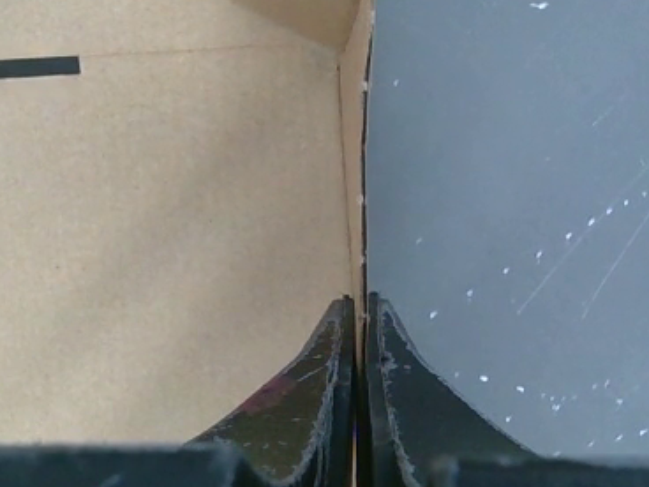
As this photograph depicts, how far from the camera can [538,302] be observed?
9.41 inches

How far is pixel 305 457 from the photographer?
7.1 cm

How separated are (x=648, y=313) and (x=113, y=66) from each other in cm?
20.5

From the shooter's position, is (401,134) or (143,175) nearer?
(143,175)

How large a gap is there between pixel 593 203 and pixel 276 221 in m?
0.12

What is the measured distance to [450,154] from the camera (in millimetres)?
224

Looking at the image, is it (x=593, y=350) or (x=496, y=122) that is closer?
(x=496, y=122)

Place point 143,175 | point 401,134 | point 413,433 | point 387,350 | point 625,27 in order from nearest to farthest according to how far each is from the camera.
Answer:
point 413,433 → point 387,350 → point 143,175 → point 401,134 → point 625,27

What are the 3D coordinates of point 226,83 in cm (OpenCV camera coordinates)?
(-2.7, -4.4, 19.2)

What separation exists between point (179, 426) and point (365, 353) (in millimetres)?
104

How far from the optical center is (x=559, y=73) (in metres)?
0.23

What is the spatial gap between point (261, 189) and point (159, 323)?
0.152ft

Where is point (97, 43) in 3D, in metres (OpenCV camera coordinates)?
(-0.059, -0.052, 0.183)

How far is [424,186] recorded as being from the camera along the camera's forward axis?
0.22 metres

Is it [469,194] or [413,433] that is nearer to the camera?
[413,433]

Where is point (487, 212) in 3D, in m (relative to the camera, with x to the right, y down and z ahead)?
(0.055, -0.010, 0.230)

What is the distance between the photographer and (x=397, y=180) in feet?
0.72

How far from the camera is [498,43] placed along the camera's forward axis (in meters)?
0.23

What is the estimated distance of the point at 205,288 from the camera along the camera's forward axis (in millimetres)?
196

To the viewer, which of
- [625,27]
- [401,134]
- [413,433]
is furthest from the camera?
[625,27]

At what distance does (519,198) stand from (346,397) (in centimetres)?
15.6

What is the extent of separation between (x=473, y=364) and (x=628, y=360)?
67mm

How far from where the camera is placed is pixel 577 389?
9.74 inches
